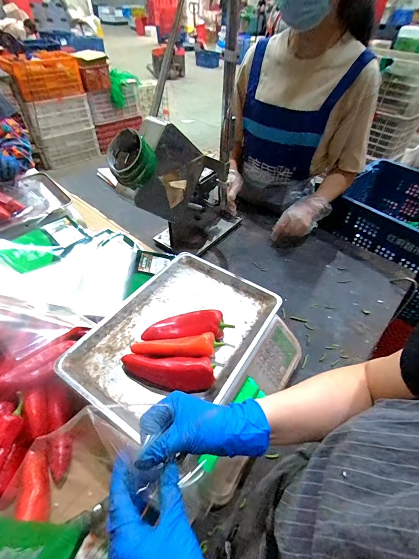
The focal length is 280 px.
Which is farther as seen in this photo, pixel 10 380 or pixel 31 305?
pixel 31 305

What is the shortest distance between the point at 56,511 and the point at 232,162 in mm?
972

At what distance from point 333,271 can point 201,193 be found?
43.5 cm

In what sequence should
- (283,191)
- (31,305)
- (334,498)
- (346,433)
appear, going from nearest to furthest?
(334,498)
(346,433)
(31,305)
(283,191)

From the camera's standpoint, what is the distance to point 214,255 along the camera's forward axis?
82.4 cm

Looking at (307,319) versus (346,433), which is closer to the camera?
(346,433)

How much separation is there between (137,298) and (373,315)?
0.558 metres

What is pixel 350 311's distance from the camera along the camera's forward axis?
2.285 feet

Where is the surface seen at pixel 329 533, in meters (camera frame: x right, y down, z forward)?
(0.095, 0.201, 0.222)

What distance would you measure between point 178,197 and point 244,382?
0.439 m

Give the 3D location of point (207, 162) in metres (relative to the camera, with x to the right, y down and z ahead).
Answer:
(-0.004, -0.282, 0.675)

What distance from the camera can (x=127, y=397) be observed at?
0.417 m

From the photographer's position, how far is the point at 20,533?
0.345m

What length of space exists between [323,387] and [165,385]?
219 millimetres

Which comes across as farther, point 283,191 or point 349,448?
point 283,191

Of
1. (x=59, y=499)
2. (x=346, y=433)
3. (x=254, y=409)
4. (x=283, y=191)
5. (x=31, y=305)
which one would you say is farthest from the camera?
(x=283, y=191)

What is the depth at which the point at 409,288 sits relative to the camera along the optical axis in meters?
0.732

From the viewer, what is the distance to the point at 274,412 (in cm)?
33.1

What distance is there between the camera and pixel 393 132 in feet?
7.448

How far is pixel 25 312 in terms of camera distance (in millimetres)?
526

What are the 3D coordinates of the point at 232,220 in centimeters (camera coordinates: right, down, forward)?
(7.5, -19.3, 92.4)

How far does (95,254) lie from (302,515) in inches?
25.64

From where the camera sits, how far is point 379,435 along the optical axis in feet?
0.792
